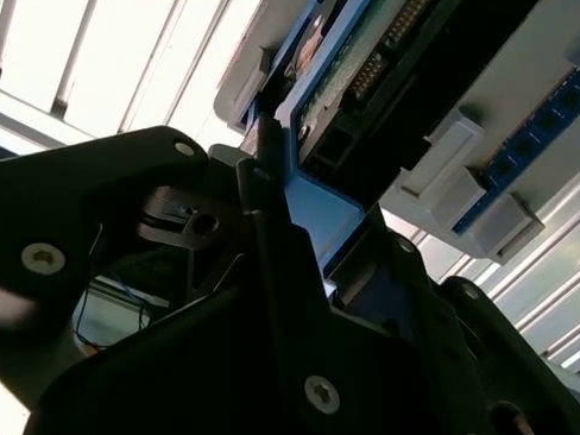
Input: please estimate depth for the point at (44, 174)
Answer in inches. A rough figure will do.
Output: 3 inches
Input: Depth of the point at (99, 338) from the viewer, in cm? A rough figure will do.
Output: 136 centimetres
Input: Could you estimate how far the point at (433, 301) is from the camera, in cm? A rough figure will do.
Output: 10 centimetres
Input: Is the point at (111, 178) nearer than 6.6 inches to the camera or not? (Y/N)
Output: Y
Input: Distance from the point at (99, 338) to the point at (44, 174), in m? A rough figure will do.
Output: 1.43 metres
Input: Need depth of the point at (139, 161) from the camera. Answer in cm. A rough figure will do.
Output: 10 centimetres
